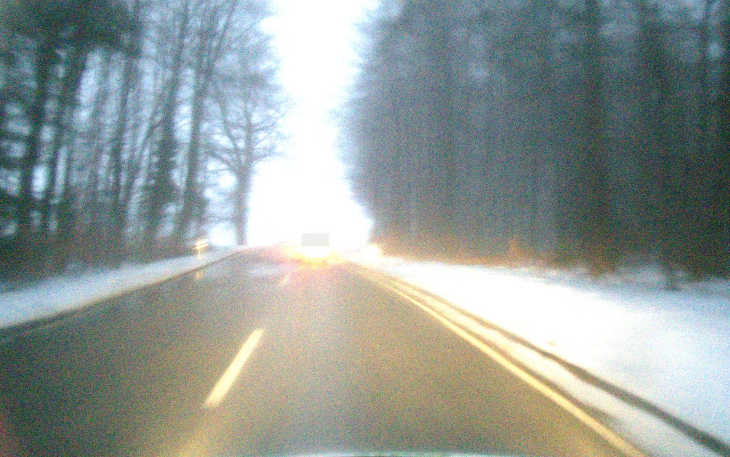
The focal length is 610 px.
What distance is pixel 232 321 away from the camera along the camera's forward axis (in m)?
10.2

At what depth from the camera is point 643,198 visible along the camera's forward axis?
15570mm

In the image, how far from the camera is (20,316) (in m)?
9.90

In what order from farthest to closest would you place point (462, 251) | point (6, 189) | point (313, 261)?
point (462, 251)
point (313, 261)
point (6, 189)

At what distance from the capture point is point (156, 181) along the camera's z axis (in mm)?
37557

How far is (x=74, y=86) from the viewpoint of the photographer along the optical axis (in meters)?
18.5

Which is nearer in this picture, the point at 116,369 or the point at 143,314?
the point at 116,369

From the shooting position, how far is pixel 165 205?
125ft

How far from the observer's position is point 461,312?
40.9 feet

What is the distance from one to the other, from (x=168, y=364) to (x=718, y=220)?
10.6 m

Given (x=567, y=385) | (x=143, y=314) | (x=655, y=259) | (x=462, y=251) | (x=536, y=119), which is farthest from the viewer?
(x=462, y=251)

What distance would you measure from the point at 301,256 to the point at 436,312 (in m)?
18.2

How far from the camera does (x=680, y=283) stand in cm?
1356

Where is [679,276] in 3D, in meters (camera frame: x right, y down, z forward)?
(7.52, 1.20, 14.98)

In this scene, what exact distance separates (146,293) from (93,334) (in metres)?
5.72

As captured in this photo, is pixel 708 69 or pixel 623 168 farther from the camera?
pixel 623 168

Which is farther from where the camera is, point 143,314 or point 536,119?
point 536,119

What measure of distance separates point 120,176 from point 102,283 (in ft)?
56.0

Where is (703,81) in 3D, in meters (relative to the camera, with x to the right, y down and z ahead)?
(7.64, -3.14, 14.12)

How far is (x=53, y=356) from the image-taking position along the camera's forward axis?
7.31 meters

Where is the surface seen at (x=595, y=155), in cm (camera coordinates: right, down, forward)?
(656, -192, 1790)

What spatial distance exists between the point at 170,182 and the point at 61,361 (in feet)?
107

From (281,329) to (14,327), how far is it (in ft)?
12.9
